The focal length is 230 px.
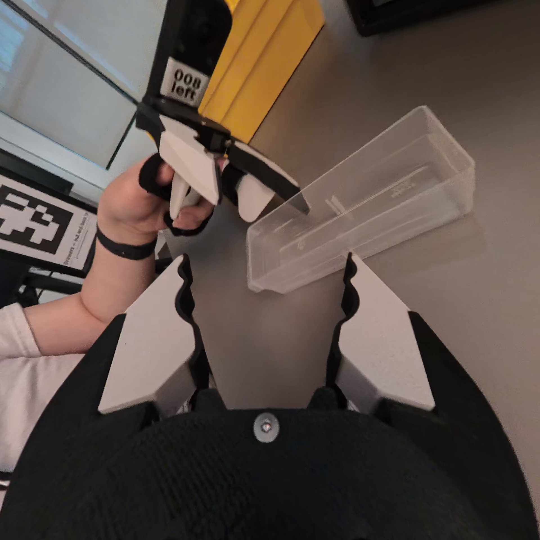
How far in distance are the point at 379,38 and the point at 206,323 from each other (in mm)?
348

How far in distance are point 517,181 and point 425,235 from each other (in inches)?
1.82

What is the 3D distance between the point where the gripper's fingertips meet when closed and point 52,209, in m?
0.823

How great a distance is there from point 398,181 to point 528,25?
0.115 m

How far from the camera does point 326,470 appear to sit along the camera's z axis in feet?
0.144

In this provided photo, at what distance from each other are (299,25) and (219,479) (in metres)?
0.444

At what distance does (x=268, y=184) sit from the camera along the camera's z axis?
200 mm

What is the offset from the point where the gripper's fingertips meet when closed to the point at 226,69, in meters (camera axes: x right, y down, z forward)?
(-0.052, -0.235, 0.127)

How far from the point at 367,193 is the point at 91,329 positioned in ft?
1.381

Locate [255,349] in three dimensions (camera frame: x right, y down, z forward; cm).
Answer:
(-1.2, 7.0, 19.8)

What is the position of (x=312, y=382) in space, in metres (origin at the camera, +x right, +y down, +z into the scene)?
(0.029, 0.077, 0.154)

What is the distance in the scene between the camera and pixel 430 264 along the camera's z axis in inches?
5.15

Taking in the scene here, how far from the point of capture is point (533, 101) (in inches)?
4.88

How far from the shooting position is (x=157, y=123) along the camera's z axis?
0.151 metres

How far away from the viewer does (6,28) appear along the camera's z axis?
1.659 m

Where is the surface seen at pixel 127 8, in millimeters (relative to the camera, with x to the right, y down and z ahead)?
(-1178, -2164, 1877)

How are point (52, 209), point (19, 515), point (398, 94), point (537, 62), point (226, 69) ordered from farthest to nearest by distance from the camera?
point (52, 209) > point (226, 69) > point (398, 94) > point (537, 62) > point (19, 515)

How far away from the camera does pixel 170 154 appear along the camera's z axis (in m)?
0.142

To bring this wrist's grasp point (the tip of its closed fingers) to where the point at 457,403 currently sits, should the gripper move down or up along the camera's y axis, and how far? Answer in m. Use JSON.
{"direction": "down", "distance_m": 0.047}

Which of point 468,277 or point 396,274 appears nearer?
point 468,277

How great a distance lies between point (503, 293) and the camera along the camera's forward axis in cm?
10.7

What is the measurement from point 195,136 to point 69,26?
2.869 m

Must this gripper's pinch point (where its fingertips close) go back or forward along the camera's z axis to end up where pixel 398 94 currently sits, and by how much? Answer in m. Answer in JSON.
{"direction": "forward", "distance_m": 0.034}

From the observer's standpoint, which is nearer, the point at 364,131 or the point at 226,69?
the point at 364,131

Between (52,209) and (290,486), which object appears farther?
(52,209)

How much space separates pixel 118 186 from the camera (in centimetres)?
21.2

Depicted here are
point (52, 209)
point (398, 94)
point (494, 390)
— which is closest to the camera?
point (494, 390)
